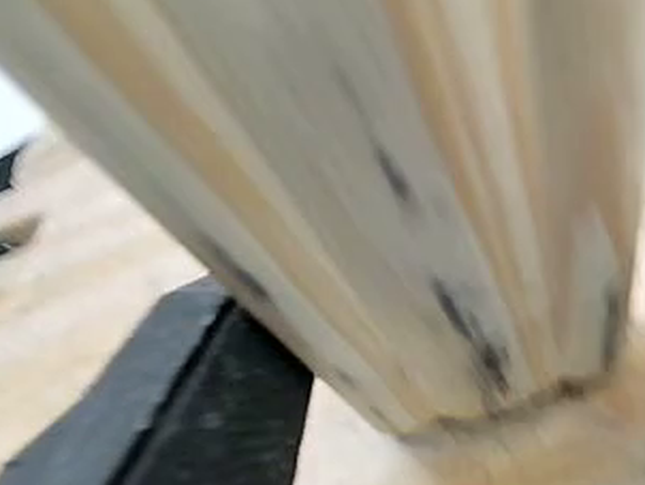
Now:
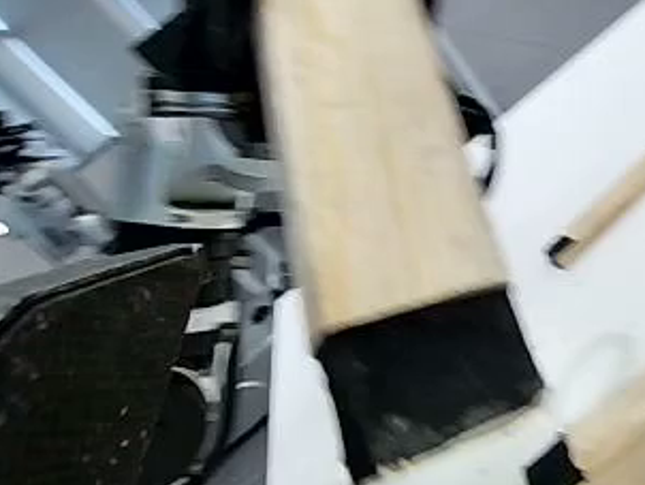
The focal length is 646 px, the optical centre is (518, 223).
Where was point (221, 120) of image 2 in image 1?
out of view
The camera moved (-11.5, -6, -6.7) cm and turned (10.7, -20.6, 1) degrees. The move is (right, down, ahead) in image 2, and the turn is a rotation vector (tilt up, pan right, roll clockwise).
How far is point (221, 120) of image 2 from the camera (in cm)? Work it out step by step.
Match in image 1: out of view, so can't triangulate
Depth by eye ≈ 23.8 cm
